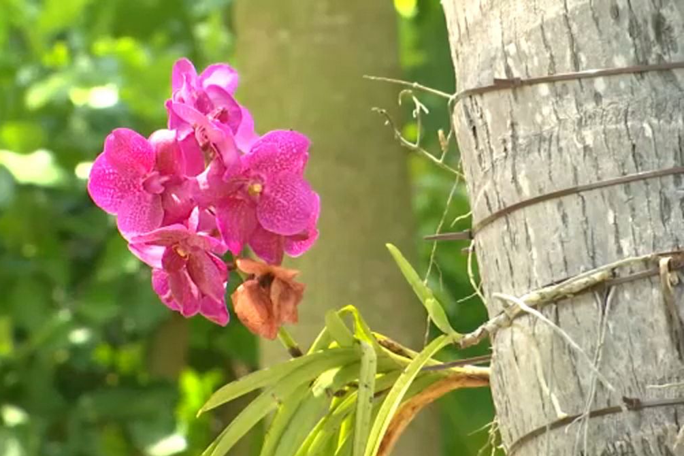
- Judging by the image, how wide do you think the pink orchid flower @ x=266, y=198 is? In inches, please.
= 3
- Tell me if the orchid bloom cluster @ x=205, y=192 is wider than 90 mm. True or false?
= true
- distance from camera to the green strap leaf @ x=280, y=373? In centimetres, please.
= 112
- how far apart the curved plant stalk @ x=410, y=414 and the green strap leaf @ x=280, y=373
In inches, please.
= 4
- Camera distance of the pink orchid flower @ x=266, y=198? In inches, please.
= 43
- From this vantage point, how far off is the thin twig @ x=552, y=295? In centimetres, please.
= 100
